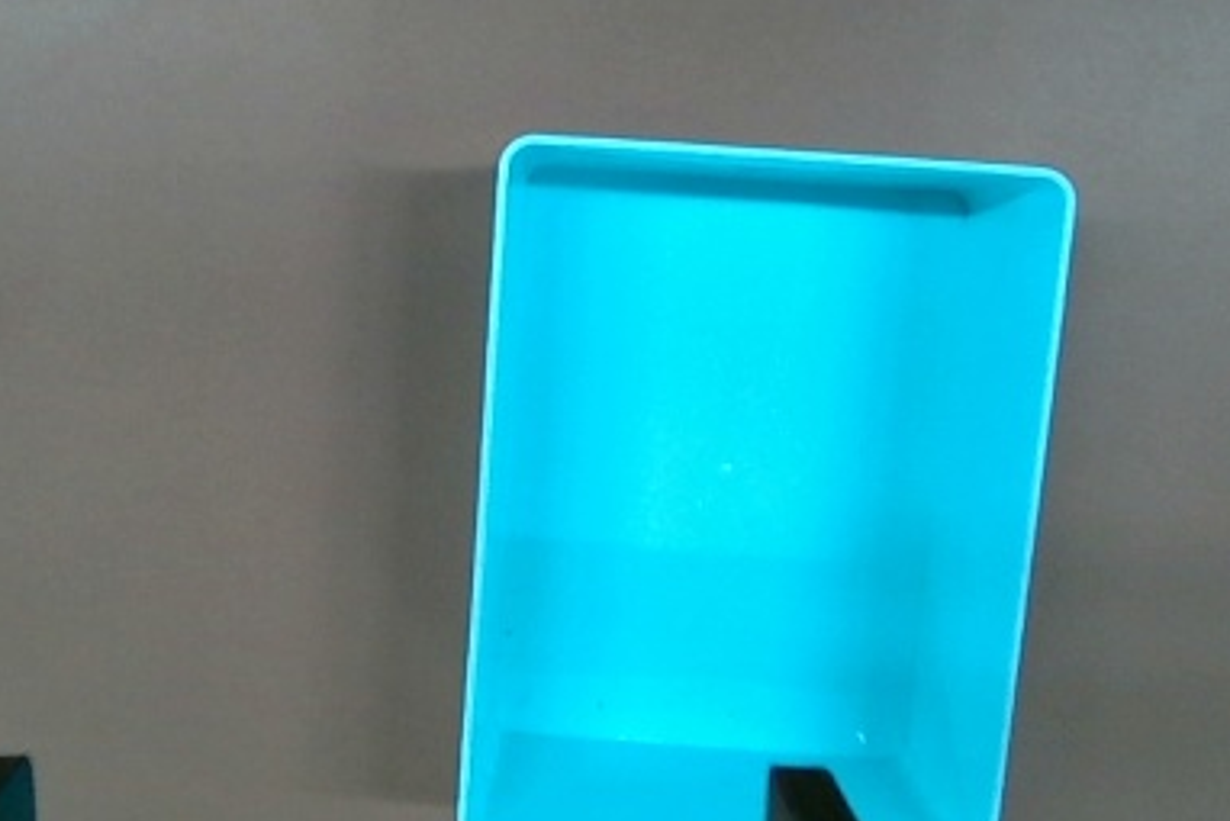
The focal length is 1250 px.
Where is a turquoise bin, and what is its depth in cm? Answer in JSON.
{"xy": [777, 362], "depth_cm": 62.7}
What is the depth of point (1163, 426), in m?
0.623
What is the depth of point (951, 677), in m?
0.607
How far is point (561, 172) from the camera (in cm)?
61.7
